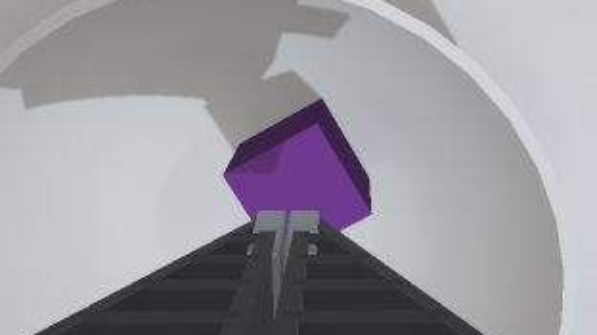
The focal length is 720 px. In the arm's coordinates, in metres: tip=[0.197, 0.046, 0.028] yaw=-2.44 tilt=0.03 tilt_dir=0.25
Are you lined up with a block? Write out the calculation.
Block: at (301, 169)
Where the gripper would land: (302, 190)
Error right in the picture ≈ 0.000 m
Error up in the picture ≈ 0.006 m
Picture right, in the arm's axes = (cos(yaw), sin(yaw)) = (cos(-2.44), sin(-2.44)) = (-0.764, -0.645)
Picture up, in the arm's axes = (-sin(yaw), cos(yaw)) = (0.645, -0.764)
Move = error right * picture right + error up * picture up = 0.000 * (-0.764, -0.645) + 0.006 * (0.645, -0.764) = (0.004, -0.005) m
Goal = tip + move = (0.197, 0.046) + (0.004, -0.005) = (0.201, 0.041) m
Length of the move = sqrt(0.004^2 + (-0.005)^2) = 0.006 m
Lined up (within 0.02 m)? 0.006 < 0.02, so yes
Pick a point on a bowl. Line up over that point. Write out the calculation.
Bowl: at (154, 138)
Where the gripper would land: (302, 190)
Error right in the picture ≈ -0.047 m
Error up in the picture ≈ 0.005 m
Picture right, in the arm's axes = (cos(yaw), sin(yaw)) = (cos(-2.44), sin(-2.44)) = (-0.764, -0.645)
Picture up, in the arm's axes = (-sin(yaw), cos(yaw)) = (0.645, -0.764)
Move = error right * picture right + error up * picture up = -0.047 * (-0.764, -0.645) + 0.005 * (0.645, -0.764) = (0.039, 0.026) m
Goal = tip + move = (0.197, 0.046) + (0.039, 0.026) = (0.236, 0.072) m
Length of the move = sqrt(0.039^2 + 0.026^2) = 0.047 m
Lined up before the move (within 0.02 m)? 0.047 >= 0.02, so no
